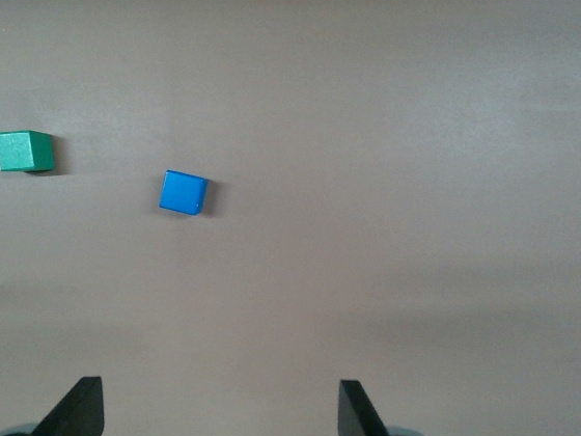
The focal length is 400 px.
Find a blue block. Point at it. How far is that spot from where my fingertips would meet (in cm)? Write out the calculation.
Where the fingertips would meet: at (225, 389), depth ≈ 16.4 cm
Blue block: at (183, 192), depth ≈ 51.7 cm
Forward = object depth - fingertip depth = 51.7 - 16.4 = 35.3 cm
Right of the fingertips ≈ -7.7 cm
Down from the fingertips ≈ -12.5 cm
Distance = √(forward² + right² + down²) = √(35.3² + (-7.7)² + (-12.5)²) = 38.2 cm
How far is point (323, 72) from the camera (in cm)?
53.2
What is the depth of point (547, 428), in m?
0.585
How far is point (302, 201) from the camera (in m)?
0.559
